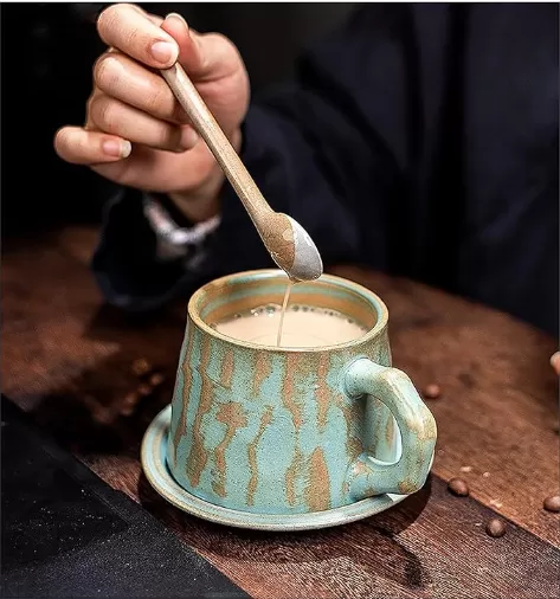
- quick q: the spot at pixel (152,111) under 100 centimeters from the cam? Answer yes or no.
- yes
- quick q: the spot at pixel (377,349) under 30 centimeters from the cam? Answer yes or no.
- no
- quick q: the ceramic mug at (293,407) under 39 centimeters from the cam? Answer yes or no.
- no
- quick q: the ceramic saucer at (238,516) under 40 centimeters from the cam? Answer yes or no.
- no
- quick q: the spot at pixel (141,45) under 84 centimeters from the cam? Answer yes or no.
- yes
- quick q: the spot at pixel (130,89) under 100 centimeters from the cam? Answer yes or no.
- yes
